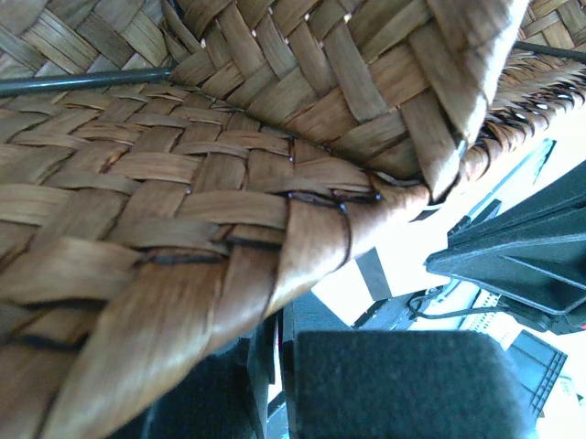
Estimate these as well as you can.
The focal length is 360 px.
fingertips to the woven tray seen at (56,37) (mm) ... 104
